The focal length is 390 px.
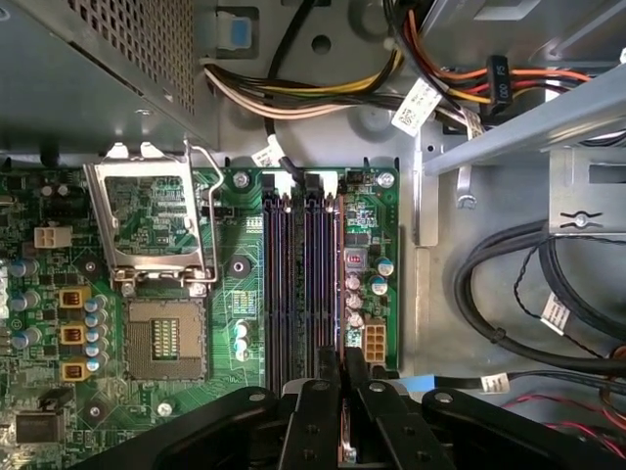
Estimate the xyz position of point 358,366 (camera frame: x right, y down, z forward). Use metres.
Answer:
(0.016, 0.046, 0.140)

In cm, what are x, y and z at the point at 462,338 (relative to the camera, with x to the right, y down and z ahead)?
(8.3, 5.5, 21.4)

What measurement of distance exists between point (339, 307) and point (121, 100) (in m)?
0.124

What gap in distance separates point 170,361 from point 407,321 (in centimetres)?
12.5

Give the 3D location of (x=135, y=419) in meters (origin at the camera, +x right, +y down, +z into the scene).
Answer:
(-0.093, 0.094, 0.199)

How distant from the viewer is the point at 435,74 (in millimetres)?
158

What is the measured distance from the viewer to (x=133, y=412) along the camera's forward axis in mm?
199

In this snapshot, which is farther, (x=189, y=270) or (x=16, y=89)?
(x=189, y=270)

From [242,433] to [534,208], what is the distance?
0.613 ft

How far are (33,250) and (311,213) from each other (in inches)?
5.44

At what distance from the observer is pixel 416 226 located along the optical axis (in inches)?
7.96

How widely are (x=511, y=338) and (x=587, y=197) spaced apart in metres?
0.095

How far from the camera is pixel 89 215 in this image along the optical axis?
193mm

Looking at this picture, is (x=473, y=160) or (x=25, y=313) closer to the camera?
(x=473, y=160)

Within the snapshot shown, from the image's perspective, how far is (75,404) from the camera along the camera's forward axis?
19.8 cm

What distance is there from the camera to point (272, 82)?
185mm

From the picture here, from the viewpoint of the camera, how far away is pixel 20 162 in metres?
0.200

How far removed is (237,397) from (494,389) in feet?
0.477

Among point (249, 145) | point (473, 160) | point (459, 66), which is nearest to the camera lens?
point (473, 160)

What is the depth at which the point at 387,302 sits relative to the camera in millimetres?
197

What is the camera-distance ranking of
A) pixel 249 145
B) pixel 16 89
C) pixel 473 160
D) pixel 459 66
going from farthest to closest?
1. pixel 249 145
2. pixel 459 66
3. pixel 473 160
4. pixel 16 89

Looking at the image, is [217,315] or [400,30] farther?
[217,315]

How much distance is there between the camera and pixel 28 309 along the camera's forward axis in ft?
0.641
